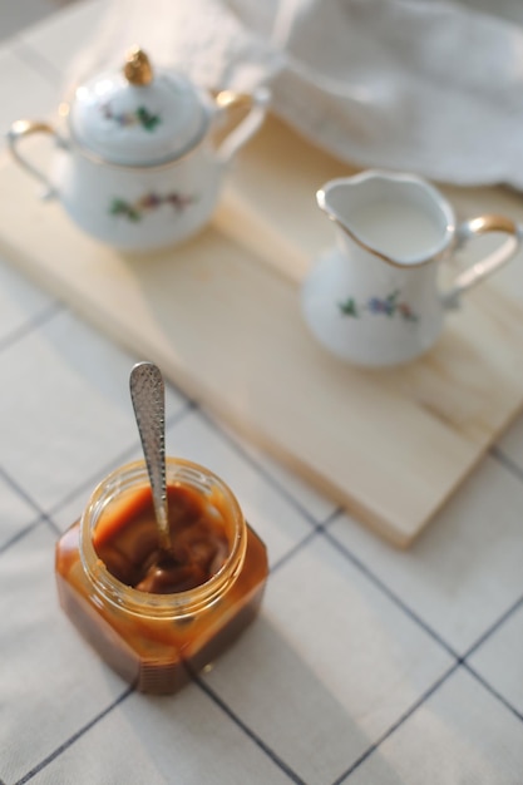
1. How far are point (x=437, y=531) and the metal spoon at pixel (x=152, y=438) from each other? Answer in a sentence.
The straight-line distance between point (x=437, y=531) and the metal spoon at pixel (x=152, y=438) is 19.5 cm.
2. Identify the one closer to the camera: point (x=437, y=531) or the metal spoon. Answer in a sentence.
Of the two, point (x=437, y=531) and the metal spoon, the one nearest the camera is the metal spoon.
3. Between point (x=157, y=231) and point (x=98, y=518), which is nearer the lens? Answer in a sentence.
Of point (x=157, y=231) and point (x=98, y=518), the one nearer the lens is point (x=98, y=518).
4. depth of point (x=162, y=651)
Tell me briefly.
In camera coordinates, point (x=162, y=651) has a depth of 62.0 cm.
